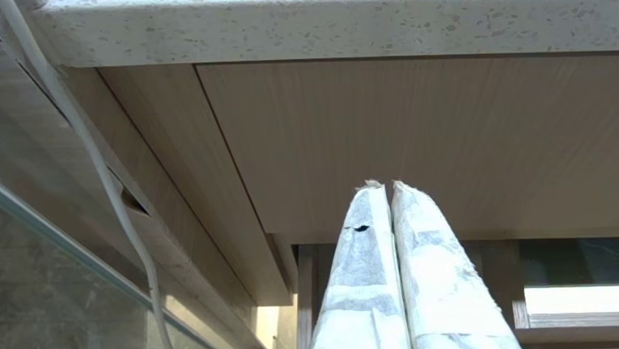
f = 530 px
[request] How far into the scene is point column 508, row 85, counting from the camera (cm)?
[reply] The depth is 31.0 cm.
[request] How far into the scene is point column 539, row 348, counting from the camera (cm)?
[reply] The depth is 64.9 cm.
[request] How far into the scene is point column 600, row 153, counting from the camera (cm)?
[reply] The depth is 37.9 cm.
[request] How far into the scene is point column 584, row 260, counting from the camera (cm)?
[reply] The depth is 72.5 cm.
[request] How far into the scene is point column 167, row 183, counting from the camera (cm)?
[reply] The depth is 40.5 cm.
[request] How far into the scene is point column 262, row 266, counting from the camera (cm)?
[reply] The depth is 59.5 cm.
